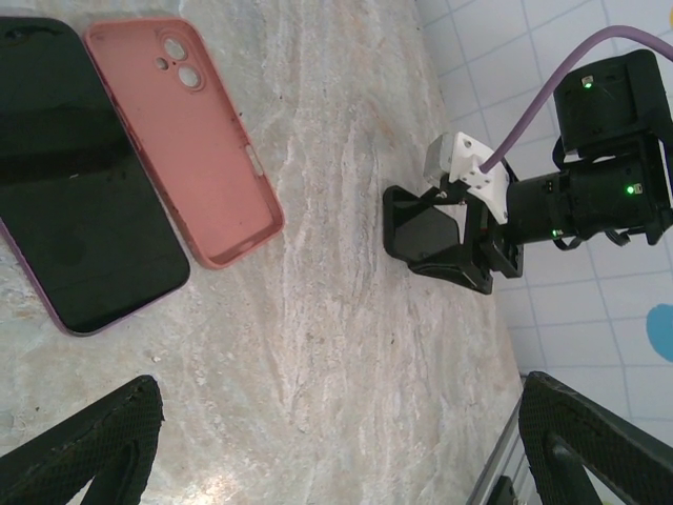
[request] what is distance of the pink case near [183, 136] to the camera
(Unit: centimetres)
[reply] 25.4 cm
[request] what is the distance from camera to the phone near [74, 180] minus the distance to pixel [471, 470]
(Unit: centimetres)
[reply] -25.5 cm
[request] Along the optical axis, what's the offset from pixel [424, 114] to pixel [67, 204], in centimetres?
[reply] -32.4 cm
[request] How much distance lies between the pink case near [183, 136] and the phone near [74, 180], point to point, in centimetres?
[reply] 7.6 cm
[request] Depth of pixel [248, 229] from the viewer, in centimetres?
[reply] 27.9 cm
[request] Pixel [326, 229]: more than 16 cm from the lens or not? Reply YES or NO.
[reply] YES
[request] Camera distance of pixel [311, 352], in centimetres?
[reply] 30.4 cm
